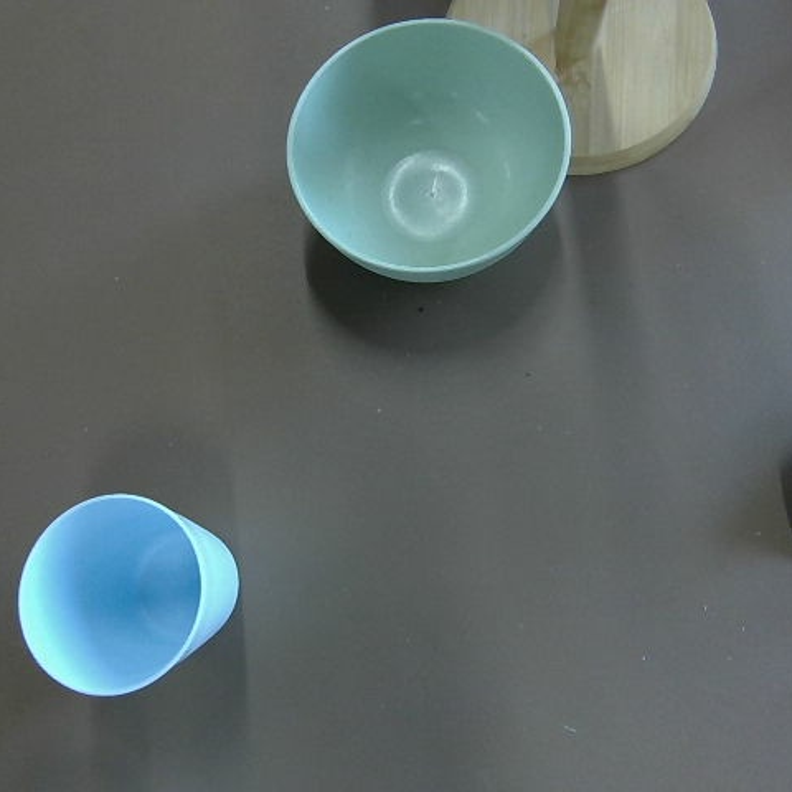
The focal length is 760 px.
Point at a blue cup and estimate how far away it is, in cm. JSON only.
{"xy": [129, 584], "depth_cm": 37.7}
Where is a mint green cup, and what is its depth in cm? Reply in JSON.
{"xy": [429, 132], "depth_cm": 40.8}
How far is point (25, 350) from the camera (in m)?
0.42
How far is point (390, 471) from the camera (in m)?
0.38
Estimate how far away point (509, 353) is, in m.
0.39
